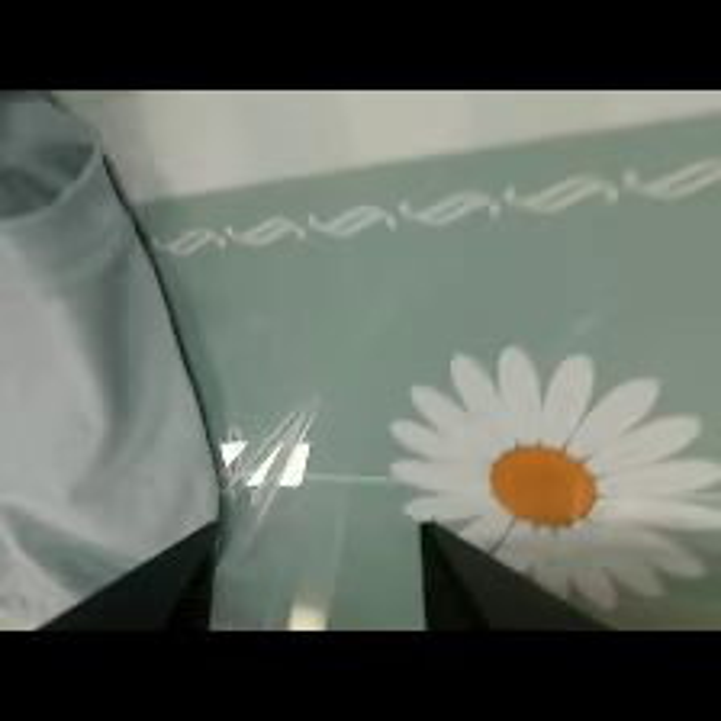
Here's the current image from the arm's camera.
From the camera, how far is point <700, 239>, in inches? 8.7 inches
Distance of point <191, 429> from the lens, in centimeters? 34.2 centimeters
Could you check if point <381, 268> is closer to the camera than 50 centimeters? Yes
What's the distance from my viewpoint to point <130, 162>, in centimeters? 28.8 centimeters
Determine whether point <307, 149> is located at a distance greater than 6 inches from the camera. Yes
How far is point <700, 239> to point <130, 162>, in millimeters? 203 millimeters
